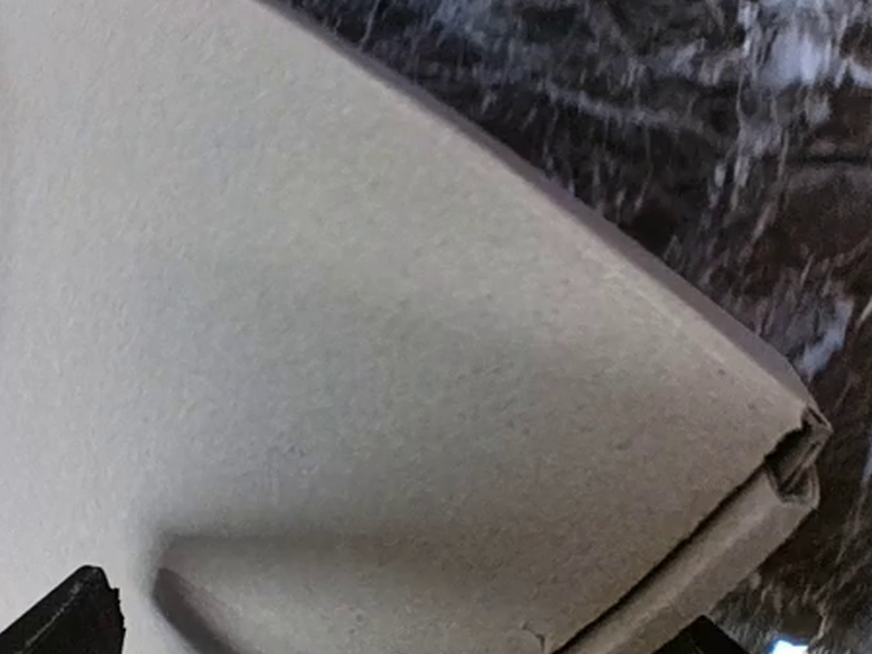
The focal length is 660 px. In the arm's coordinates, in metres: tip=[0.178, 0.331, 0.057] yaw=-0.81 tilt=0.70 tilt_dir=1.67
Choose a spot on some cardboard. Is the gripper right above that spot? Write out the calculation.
Cardboard: pixel (217, 324)
Spot straight below the gripper: (367, 612)
Offset right in the picture ≈ -0.017 m
Offset up in the picture ≈ 0.045 m
Picture right, in the arm's axes = (cos(yaw), sin(yaw)) = (cos(-0.81), sin(-0.81)) = (0.689, -0.724)
Picture up, in the arm's axes = (-sin(yaw), cos(yaw)) = (0.724, 0.689)
Move = offset right * picture right + offset up * picture up = -0.017 * (0.689, -0.724) + 0.045 * (0.724, 0.689) = (0.021, 0.043) m
Goal = tip + move = (0.178, 0.331) + (0.021, 0.043) = (0.199, 0.374) m
Length of the move = sqrt(0.021^2 + 0.043^2) = 0.048 m
Lined up (within 0.02 m)? 0.048 >= 0.02, so no
